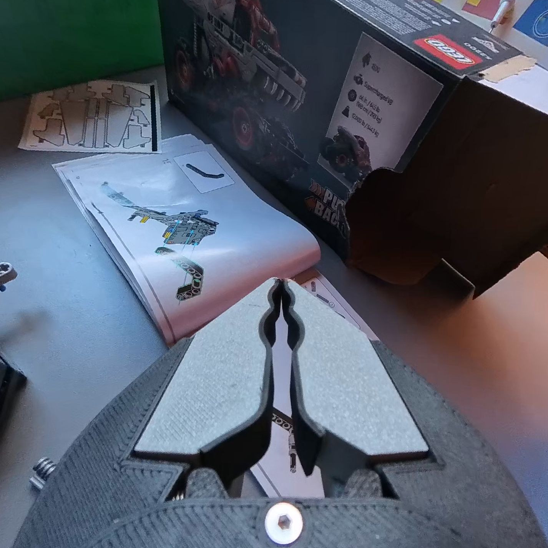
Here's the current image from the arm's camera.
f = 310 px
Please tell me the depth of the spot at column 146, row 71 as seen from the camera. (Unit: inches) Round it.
15 in
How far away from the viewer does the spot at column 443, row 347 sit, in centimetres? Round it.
23 cm
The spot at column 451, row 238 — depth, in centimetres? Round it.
27 cm
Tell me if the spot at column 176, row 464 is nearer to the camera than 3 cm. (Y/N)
N
